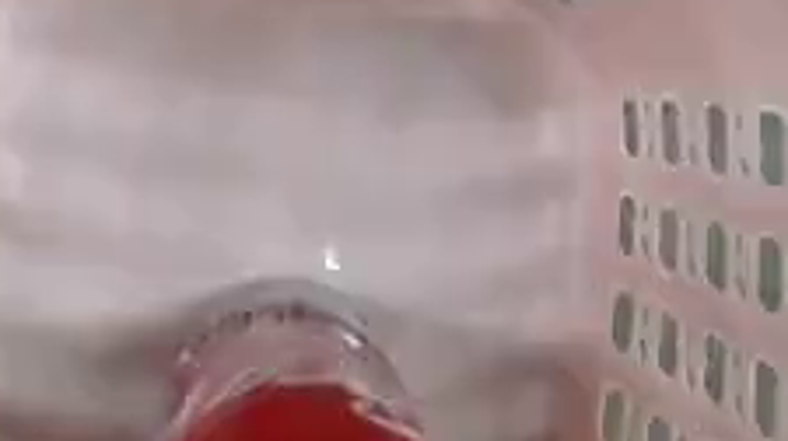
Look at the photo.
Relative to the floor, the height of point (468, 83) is 0in.
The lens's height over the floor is 13in.
